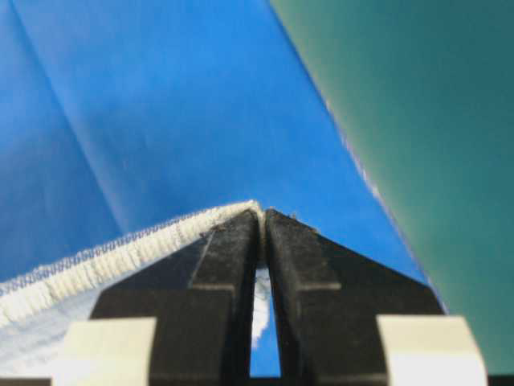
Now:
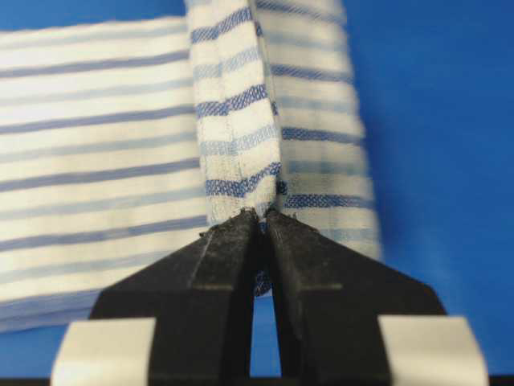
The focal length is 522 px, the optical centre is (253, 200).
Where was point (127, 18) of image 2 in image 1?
out of view
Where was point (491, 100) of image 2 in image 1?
[203, 153]
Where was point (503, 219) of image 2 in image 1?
hidden
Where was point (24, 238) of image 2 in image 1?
out of view
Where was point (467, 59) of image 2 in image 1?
[179, 125]
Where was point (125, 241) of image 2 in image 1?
out of view
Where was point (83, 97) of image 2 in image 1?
out of view
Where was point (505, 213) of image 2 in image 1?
hidden
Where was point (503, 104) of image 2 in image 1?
[214, 153]
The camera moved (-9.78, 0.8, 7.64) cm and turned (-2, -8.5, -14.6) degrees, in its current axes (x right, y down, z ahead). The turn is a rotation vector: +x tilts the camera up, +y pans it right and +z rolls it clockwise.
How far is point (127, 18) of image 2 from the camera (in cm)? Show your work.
Same point in image 1: out of view, so can't triangulate
Depth ≈ 26.8 cm
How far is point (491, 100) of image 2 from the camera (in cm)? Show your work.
Same point in image 1: (203, 153)
Lens distortion: small
Without the rotation = (203, 153) rotated by (2, 8.5, 14.6) degrees = (296, 134)
Shift in x = 296 - 491 = -195 px
Pixels from centre = 296 - 253 = 43 px
Depth = (focal length × move right - pixels from centre × move ahead) / shift = (522 × (-9.78) - 43 × 7.64) / (-195) = (-5105.16 - 328.52) / (-195) = -5433.68 / (-195) = 27.9 cm
